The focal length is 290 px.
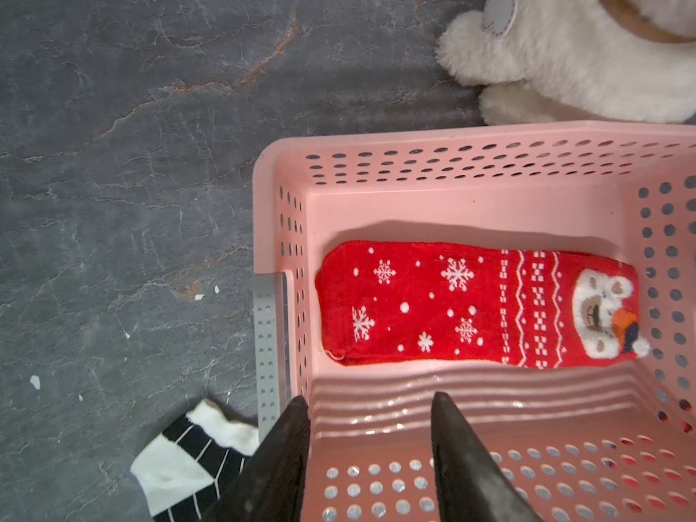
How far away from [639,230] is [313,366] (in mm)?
275

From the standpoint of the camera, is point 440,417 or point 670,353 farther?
point 670,353

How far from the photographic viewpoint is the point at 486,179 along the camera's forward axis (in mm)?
217

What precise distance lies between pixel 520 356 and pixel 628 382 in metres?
0.112

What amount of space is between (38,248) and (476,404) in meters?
0.357

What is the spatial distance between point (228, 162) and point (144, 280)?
4.18 inches

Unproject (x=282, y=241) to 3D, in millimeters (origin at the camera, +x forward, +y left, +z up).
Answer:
(164, 36, 11)

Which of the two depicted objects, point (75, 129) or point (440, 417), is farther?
point (75, 129)

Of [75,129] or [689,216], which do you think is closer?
[689,216]

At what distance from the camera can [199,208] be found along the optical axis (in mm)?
237

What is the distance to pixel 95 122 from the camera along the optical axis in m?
0.239

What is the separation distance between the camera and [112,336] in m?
0.239

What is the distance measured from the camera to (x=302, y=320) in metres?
0.204

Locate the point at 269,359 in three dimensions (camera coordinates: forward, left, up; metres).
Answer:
(0.151, 0.038, -0.046)

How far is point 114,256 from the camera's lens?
0.239m

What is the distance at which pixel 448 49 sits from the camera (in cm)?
21.0

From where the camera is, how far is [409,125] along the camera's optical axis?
23.1cm

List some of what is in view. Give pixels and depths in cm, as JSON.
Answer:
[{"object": "pink basket", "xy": [495, 135], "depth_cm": 15.2}]
